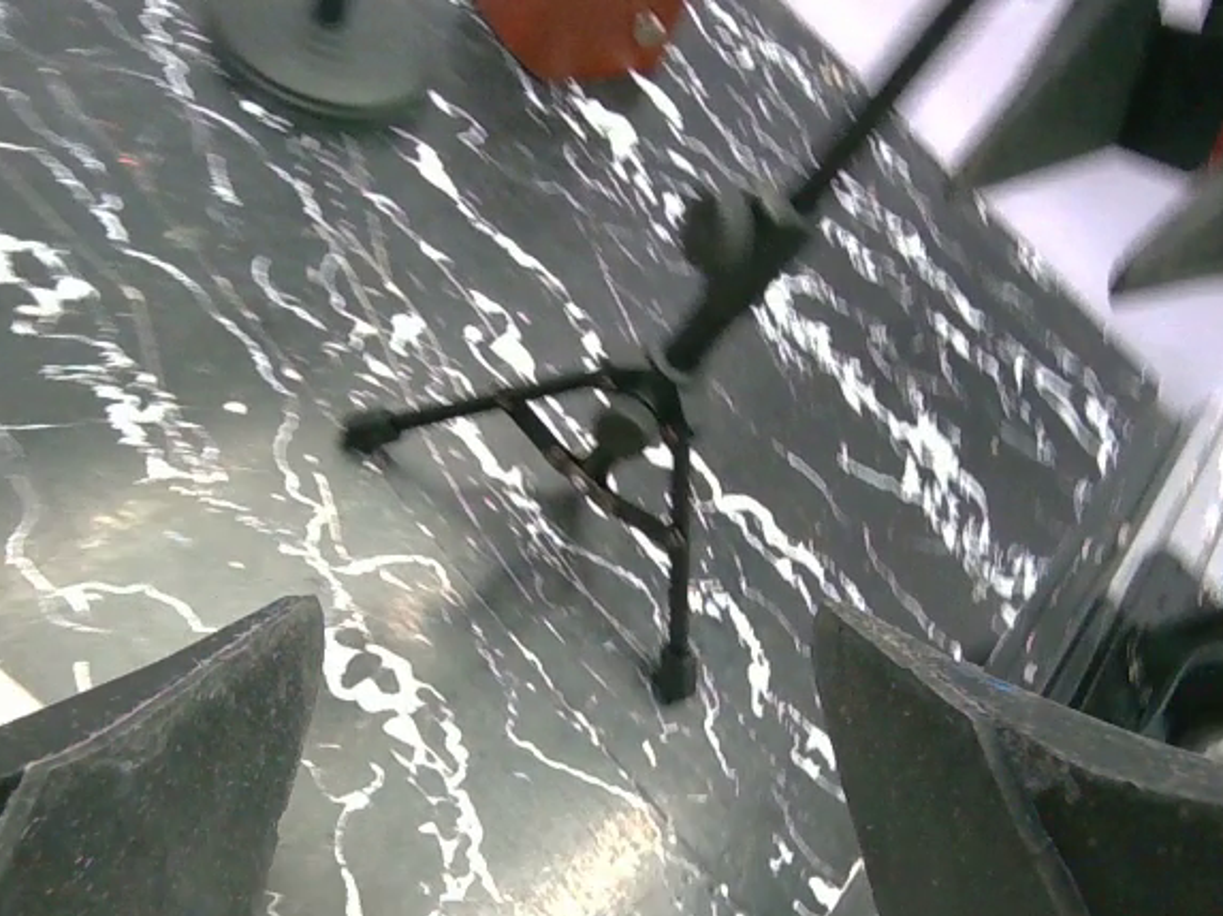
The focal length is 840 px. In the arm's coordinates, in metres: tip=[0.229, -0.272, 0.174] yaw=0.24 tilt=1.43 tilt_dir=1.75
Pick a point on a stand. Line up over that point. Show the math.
Stand: pixel (334, 58)
Going straight down, the gripper lands at: (382, 798)
Offset right in the picture ≈ -0.070 m
Offset up in the picture ≈ 0.324 m
Picture right, in the arm's axes = (cos(yaw), sin(yaw)) = (cos(0.24), sin(0.24)) = (0.971, 0.238)
Picture up, in the arm's axes = (-sin(yaw), cos(yaw)) = (-0.238, 0.971)
Move = offset right * picture right + offset up * picture up = -0.070 * (0.971, 0.238) + 0.324 * (-0.238, 0.971) = (-0.145, 0.298) m
Goal = tip + move = (0.229, -0.272) + (-0.145, 0.298) = (0.084, 0.026) m
Length of the move = sqrt((-0.145)^2 + 0.298^2) = 0.331 m
Already lined up (within 0.02 m)? 0.331 >= 0.02, so no
